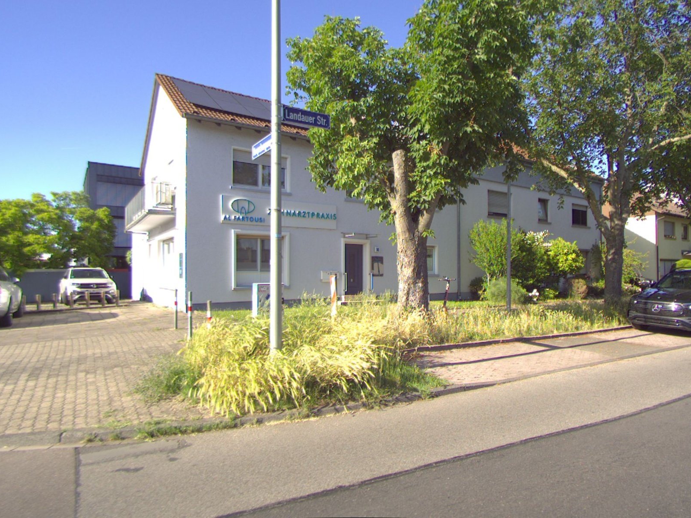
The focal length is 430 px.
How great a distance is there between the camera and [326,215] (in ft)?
54.5

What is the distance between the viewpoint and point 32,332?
10226mm

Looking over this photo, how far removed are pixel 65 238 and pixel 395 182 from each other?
23662 millimetres

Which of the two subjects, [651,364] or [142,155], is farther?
[142,155]

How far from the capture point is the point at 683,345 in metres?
8.60

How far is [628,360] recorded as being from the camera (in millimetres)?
7061

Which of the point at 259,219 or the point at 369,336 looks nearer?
the point at 369,336

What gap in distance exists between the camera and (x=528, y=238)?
69.1ft

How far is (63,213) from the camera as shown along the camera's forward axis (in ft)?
89.3

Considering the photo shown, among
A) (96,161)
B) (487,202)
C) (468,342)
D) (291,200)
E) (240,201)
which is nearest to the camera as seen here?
(468,342)

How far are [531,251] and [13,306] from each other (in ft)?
69.1

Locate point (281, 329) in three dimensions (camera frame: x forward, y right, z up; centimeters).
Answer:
(673, -100, -107)

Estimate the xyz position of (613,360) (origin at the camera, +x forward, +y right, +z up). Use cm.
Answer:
(716, 463, -168)

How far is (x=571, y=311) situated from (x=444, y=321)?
201 inches

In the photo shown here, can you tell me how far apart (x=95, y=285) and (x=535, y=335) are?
16751mm

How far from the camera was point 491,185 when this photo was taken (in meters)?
22.3

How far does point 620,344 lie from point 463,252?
40.4 ft

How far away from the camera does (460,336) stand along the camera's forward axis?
8.62 m

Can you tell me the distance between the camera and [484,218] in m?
21.8

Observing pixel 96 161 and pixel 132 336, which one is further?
pixel 96 161

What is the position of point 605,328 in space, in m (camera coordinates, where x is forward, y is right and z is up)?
(10.90, 6.82, -1.75)

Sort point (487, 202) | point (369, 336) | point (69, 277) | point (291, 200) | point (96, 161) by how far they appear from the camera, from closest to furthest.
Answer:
point (369, 336)
point (291, 200)
point (69, 277)
point (487, 202)
point (96, 161)

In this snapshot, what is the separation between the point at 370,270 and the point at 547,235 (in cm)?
1320
